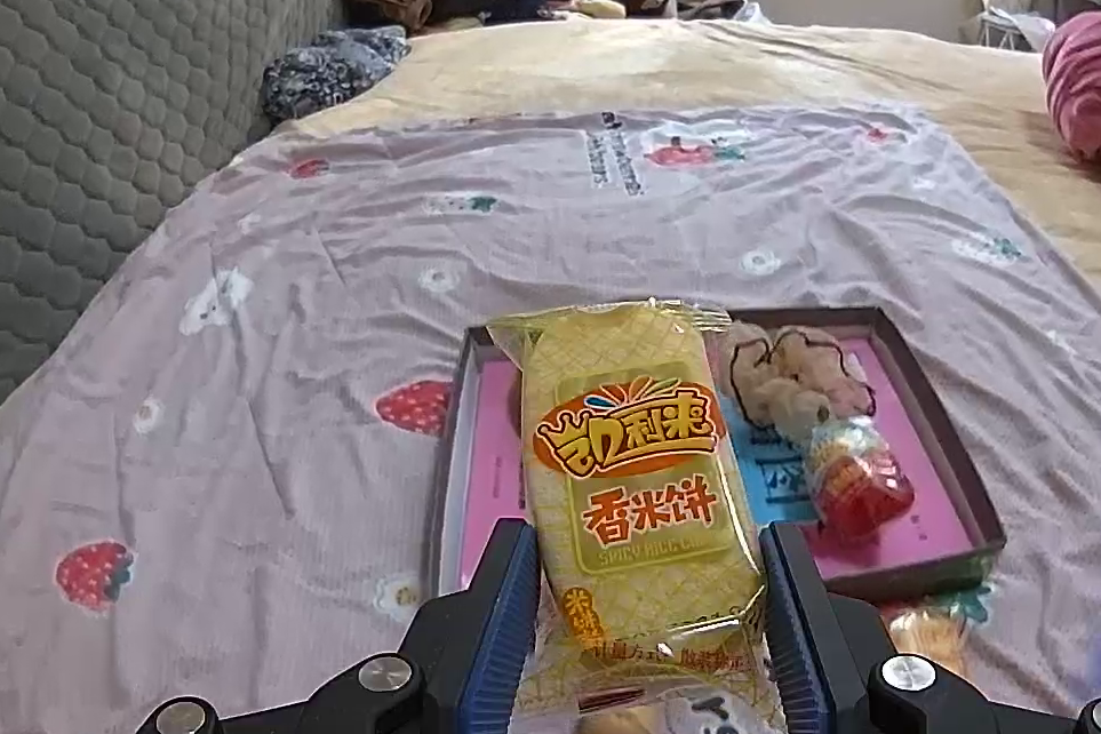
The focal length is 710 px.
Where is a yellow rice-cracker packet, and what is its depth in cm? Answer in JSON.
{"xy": [628, 488], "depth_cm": 12.5}
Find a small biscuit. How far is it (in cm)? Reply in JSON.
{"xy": [615, 733], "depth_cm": 27.9}
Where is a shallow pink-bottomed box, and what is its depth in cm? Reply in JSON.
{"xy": [950, 476], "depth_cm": 40.7}
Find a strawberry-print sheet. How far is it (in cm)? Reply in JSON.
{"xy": [264, 373], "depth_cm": 48.6}
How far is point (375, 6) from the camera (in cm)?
148.7
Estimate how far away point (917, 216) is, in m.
0.68
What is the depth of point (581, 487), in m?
0.12
